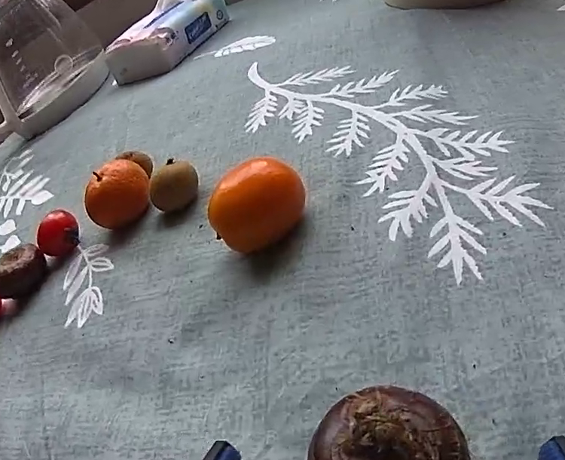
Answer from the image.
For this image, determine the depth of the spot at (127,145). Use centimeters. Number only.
35.2
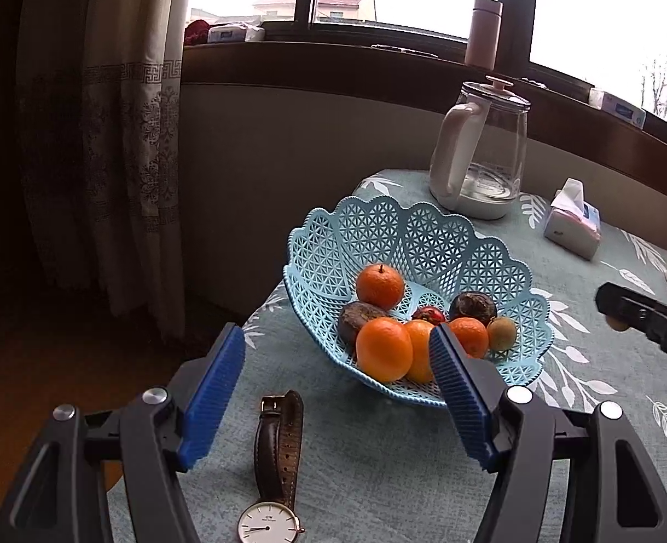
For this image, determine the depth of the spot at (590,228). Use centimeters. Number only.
39.2
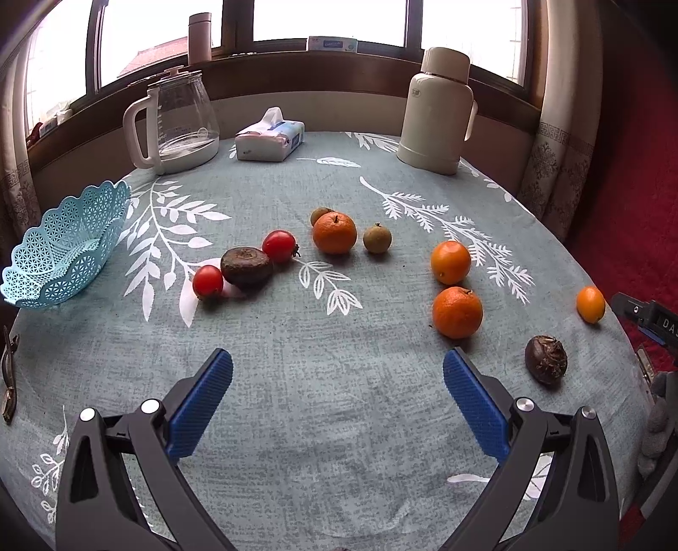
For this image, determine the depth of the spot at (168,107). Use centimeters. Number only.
31.7
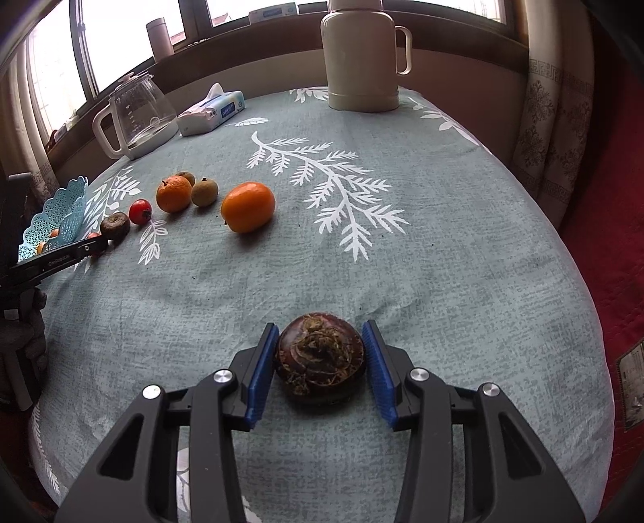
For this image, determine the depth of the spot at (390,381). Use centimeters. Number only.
7.5
